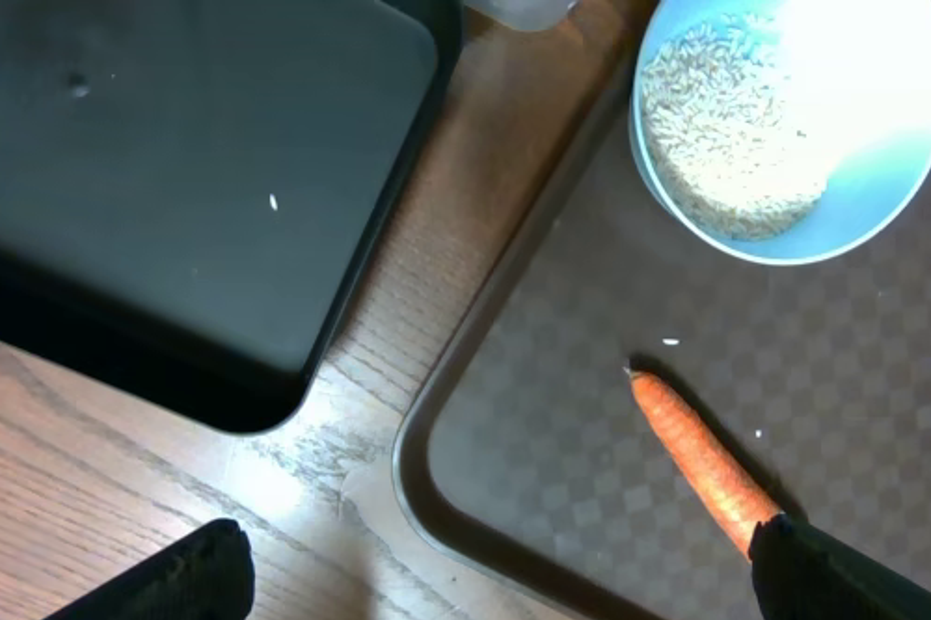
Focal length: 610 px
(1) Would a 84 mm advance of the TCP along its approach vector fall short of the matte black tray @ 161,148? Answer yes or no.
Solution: Yes.
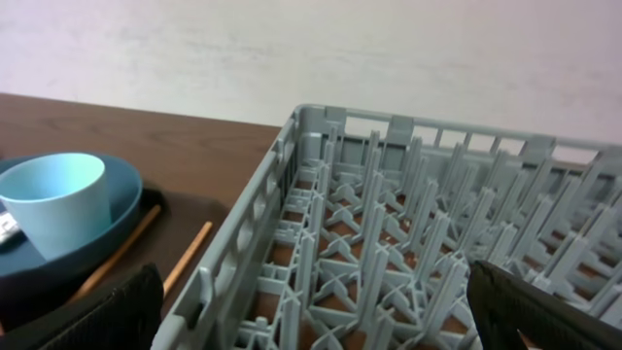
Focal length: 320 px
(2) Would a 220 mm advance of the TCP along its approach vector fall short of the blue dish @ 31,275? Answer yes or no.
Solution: No.
